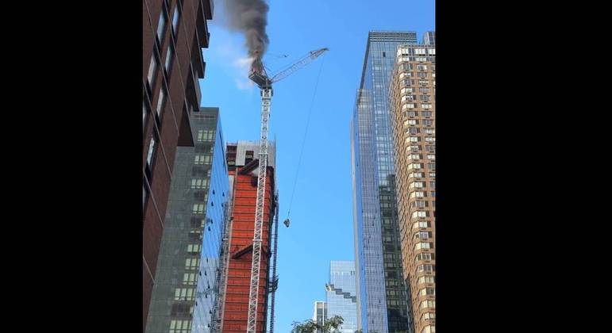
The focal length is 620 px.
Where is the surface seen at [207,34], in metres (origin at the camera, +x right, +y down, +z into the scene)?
(-6.00, -8.05, 37.81)

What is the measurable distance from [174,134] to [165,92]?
3.09 metres

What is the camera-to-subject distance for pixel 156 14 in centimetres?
2372

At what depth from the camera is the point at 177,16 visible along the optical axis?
28953mm

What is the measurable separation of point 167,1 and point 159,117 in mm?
4969

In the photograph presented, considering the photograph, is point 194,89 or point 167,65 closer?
point 167,65

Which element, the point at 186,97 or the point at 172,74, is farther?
the point at 186,97

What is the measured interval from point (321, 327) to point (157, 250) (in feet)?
96.9

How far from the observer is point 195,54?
3622 centimetres

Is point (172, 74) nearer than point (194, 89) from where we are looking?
Yes

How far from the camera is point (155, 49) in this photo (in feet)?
81.5

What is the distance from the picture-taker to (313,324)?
55.4 meters

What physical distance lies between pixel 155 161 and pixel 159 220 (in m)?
3.29

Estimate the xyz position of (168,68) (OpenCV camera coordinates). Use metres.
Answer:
(-6.21, -4.44, 28.08)

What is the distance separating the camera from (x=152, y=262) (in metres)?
27.4

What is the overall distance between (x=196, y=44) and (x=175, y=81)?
714cm

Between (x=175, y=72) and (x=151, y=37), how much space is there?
604 centimetres

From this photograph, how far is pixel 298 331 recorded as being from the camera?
55438 mm

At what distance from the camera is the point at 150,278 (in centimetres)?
2627

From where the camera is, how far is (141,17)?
816 cm

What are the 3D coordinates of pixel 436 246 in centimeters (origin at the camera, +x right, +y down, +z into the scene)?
(198, 122, 943)
